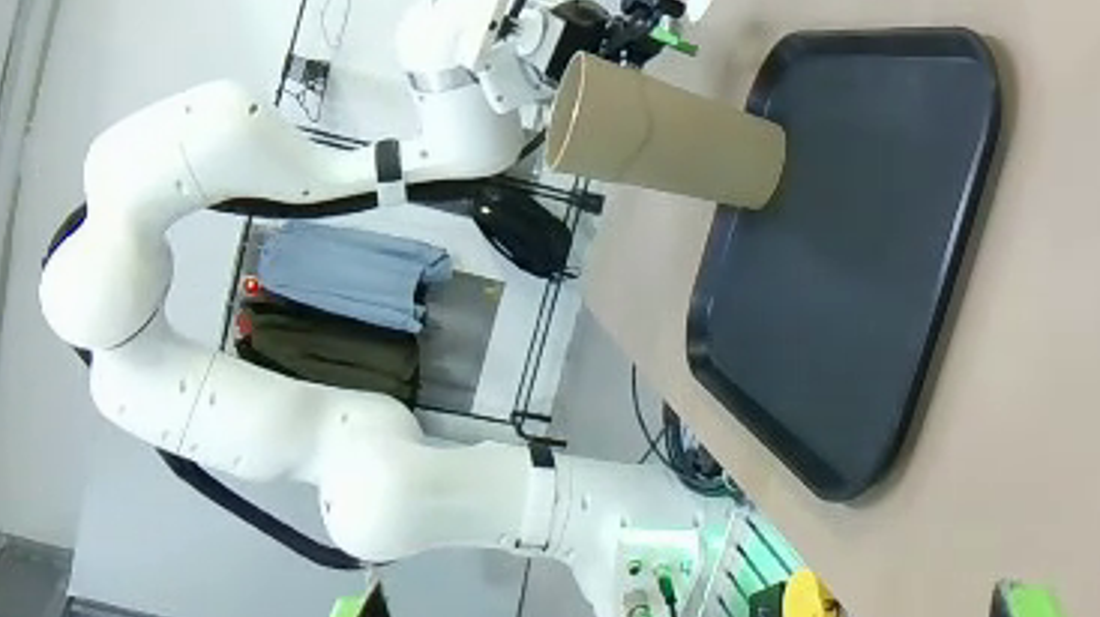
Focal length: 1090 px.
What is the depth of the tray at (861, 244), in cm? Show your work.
Real size ≈ 26.4 cm
Edge pixels: (780, 455), (905, 27)
Size in the image = √((905 − 780)² + (455 − 27)²) = 446 px
Depth = focal length × real size / size in the image = 1090 × 26.4 / 446 = 64.5 cm
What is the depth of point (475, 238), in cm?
447.2
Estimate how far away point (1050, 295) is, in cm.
45.7
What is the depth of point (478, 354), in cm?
456.6
